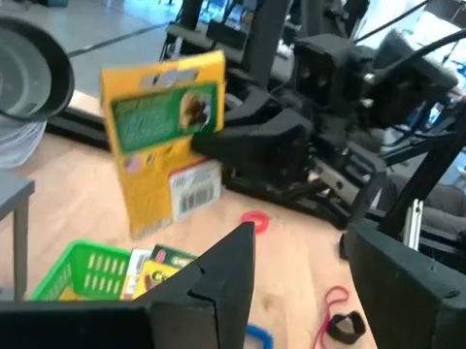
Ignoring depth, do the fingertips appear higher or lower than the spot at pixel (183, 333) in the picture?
higher
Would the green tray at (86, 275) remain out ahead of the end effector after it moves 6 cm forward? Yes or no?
yes
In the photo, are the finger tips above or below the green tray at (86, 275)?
above
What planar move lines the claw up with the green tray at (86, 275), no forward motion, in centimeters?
left 19.2 cm / down 13.8 cm
